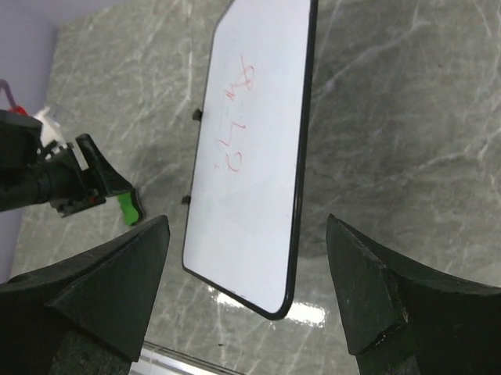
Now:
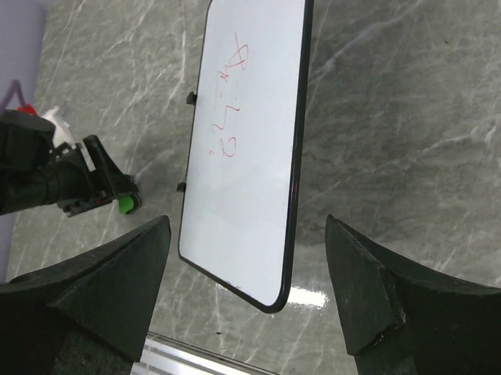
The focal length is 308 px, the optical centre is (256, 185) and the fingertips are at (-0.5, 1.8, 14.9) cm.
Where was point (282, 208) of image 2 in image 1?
[286, 219]
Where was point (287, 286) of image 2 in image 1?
[291, 293]
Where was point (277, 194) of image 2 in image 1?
[280, 208]
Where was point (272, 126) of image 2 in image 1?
[278, 143]
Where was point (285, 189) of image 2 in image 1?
[288, 201]
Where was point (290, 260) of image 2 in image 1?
[294, 266]
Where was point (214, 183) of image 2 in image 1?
[219, 196]
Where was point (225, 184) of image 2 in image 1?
[229, 198]
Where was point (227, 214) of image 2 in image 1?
[231, 225]
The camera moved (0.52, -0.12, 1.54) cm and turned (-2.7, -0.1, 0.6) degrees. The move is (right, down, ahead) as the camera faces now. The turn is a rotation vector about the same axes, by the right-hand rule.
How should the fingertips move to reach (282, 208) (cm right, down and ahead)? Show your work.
In image 1: (286, 219)
Lens distortion: small
Without the rotation = (286, 219) rotated by (2.7, 0.1, -0.6) degrees = (287, 204)
Parallax in x = 287 − 282 = 5 px, too small to triangulate
Estimated depth ≈ 22.2 cm
Right of the camera = (x − centre x) × depth / focal length = (282 − 256) × 22.2 / 308 = 1.9 cm
Down from the camera = (y − centre y) × depth / focal length = (208 − 185) × 22.2 / 308 = 1.7 cm
From the fingertips = (right, down, depth) − fingertips = (1.9, 1.7, 22.2) − (-0.5, 1.8, 14.9) = (2.4, -0.1, 7.3) cm
Is that point where the fingertips would close? no
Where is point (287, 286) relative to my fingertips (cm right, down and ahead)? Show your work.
In image 1: (291, 293)
Lens distortion: small
Without the rotation = (291, 293) rotated by (2.7, 0.1, -0.6) degrees = (292, 277)
Parallax in y = 277 − 286 = -9 px, too small to triangulate
Estimated depth ≈ 21.1 cm
Right of the camera = (x − centre x) × depth / focal length = (287 − 256) × 21.1 / 308 = 2.1 cm
Down from the camera = (y − centre y) × depth / focal length = (286 − 185) × 21.1 / 308 = 6.9 cm
From the fingertips = (right, down, depth) − fingertips = (2.1, 6.9, 21.1) − (-0.5, 1.8, 14.9) = (2.6, 5.1, 6.2) cm
Is that point where the fingertips would close? no
